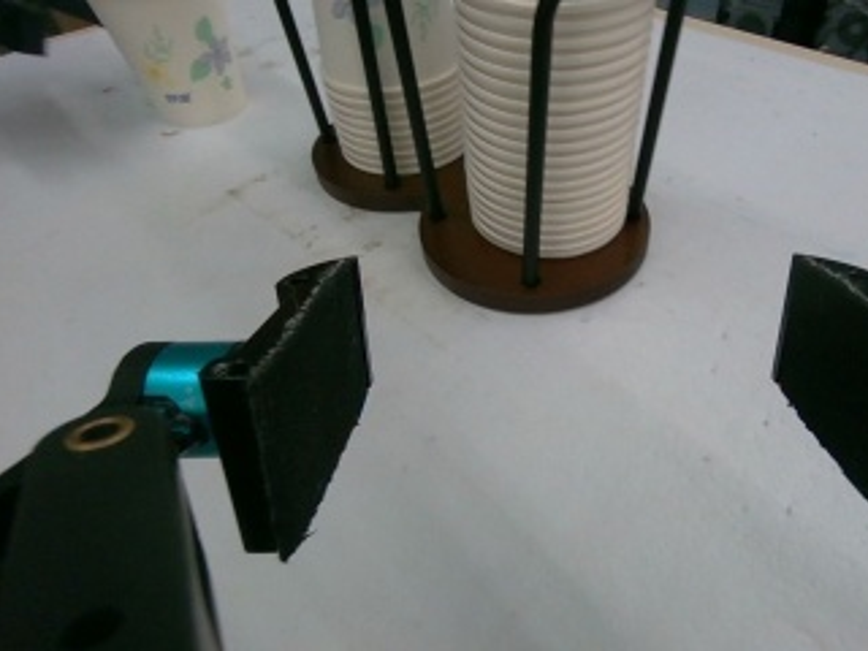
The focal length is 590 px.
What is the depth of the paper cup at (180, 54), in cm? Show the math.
Physical size ≈ 5.9 cm
Edges: (131, 67), (231, 42)
Size in the image = √((231 − 131)² + (67 − 42)²) = 103 px
Depth = focal length × physical size ÷ size in the image = 590 × 5.9 ÷ 103 = 33.8 cm
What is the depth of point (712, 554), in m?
0.175
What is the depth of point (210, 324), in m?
0.247
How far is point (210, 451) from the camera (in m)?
0.078
